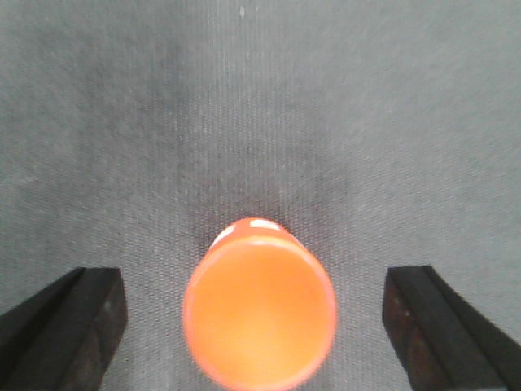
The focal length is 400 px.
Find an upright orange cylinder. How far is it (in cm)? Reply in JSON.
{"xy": [260, 322], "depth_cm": 11.8}
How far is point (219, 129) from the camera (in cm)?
19.6
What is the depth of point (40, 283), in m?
0.192
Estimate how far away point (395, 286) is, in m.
0.101
